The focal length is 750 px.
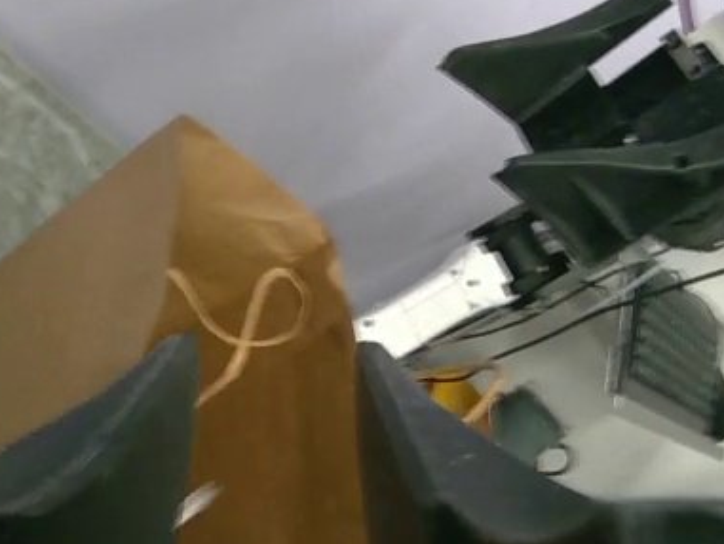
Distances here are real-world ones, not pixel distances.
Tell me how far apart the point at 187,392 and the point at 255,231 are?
0.29 m

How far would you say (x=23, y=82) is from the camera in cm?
73.0

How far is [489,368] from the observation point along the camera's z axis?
3.699ft

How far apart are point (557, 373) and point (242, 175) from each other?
91.9 cm

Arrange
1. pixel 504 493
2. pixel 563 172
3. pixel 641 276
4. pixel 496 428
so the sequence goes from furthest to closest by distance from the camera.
pixel 496 428
pixel 641 276
pixel 563 172
pixel 504 493

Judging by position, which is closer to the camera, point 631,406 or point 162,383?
point 162,383

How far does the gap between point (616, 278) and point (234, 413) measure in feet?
1.73

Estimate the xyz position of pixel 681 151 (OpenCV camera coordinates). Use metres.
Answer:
(0.141, -0.054, 0.340)

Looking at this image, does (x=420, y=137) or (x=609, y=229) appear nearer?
(x=609, y=229)

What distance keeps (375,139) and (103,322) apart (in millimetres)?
578

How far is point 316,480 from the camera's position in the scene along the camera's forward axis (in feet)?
1.21

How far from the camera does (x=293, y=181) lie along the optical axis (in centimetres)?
88.6

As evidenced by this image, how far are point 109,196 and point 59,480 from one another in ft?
1.01

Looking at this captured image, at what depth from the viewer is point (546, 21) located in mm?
755

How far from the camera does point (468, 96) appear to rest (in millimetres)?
805

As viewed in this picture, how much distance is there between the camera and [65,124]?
750mm

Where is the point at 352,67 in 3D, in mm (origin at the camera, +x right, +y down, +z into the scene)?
(-11, -215, 783)

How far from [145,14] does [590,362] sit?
0.83 metres

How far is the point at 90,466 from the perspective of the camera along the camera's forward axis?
82 mm

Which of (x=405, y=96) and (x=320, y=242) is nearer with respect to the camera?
(x=320, y=242)

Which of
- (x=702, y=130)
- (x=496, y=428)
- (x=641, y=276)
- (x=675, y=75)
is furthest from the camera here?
(x=496, y=428)

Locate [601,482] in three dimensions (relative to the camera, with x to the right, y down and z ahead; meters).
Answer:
(0.441, 0.389, 1.414)

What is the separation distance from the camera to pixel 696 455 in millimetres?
1334
